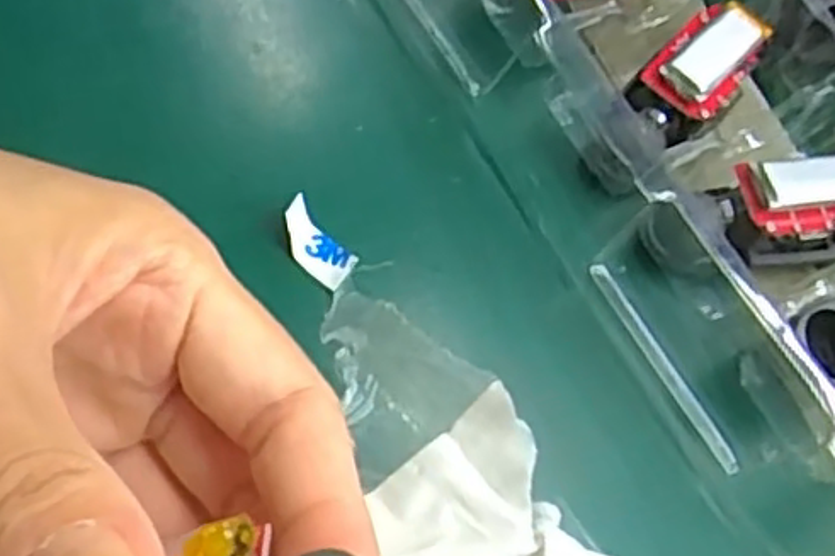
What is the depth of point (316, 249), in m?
0.25
